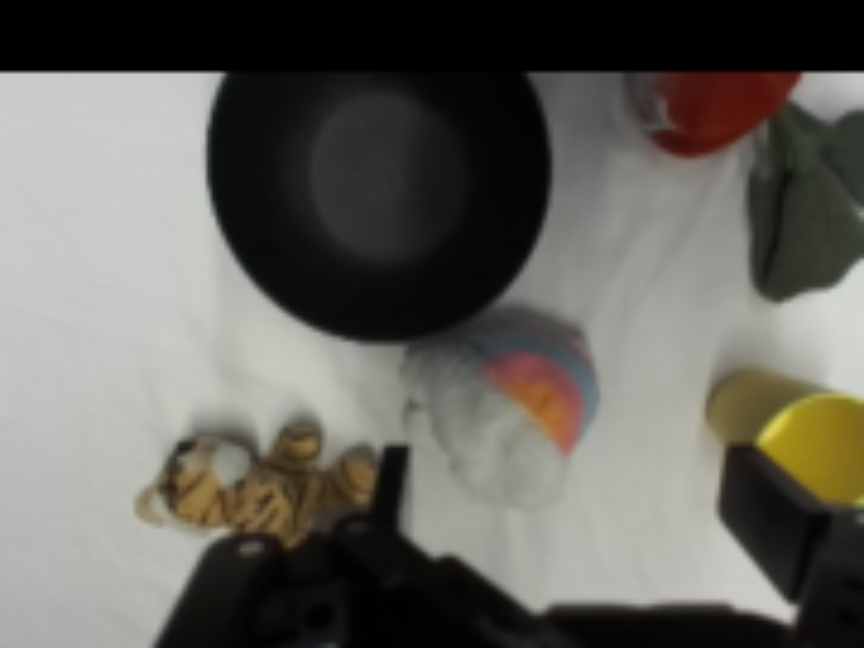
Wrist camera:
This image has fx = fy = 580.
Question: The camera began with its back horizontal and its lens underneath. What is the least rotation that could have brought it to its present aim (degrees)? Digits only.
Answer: 12

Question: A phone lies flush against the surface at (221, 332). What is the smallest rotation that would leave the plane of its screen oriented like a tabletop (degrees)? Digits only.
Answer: 0

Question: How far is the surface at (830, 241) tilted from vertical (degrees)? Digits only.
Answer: 74

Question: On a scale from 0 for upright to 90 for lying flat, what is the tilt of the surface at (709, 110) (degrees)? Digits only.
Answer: 74

